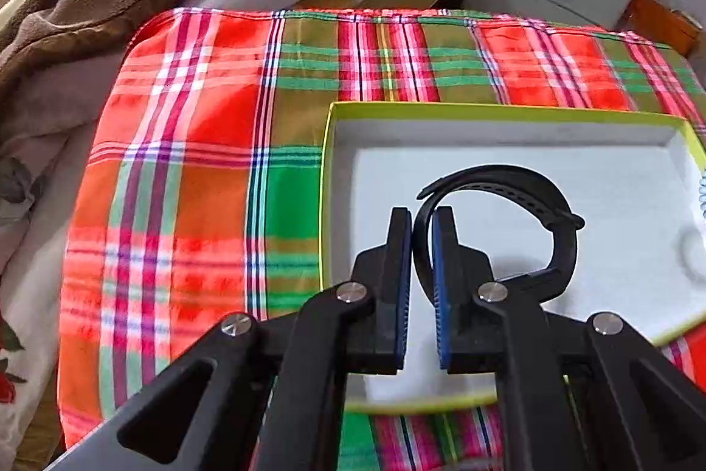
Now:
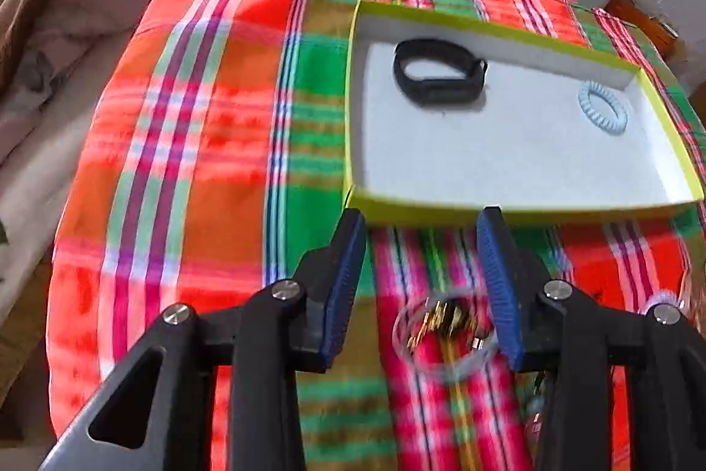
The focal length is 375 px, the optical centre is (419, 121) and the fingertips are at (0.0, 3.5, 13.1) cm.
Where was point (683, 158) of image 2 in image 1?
out of view
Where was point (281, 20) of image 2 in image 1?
[244, 133]
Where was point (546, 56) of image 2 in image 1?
[577, 130]
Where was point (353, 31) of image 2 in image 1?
[326, 145]
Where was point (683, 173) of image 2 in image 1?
out of view
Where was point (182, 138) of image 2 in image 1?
[151, 308]
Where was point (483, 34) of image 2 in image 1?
[498, 120]
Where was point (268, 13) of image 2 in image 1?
[228, 125]
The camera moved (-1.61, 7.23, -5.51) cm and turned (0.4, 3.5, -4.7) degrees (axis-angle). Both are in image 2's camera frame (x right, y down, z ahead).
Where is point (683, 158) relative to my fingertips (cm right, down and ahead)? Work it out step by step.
Same point in image 1: out of view, so can't triangulate
Depth ≈ 26.5 cm
Right of the camera ≈ 22.9 cm
Down from the camera ≈ 3.2 cm
From the fingertips = (right, down, depth) − fingertips = (22.9, 3.2, 26.5) − (0.0, 3.5, 13.1) = (22.9, -0.3, 13.4) cm
Between the fingers? no
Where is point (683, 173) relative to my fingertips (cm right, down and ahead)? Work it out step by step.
Same point in image 1: out of view, so can't triangulate
Depth ≈ 26.2 cm
Right of the camera ≈ 22.8 cm
Down from the camera ≈ 4.4 cm
From the fingertips = (right, down, depth) − fingertips = (22.8, 4.4, 26.2) − (0.0, 3.5, 13.1) = (22.8, 0.9, 13.1) cm
Between the fingers? no
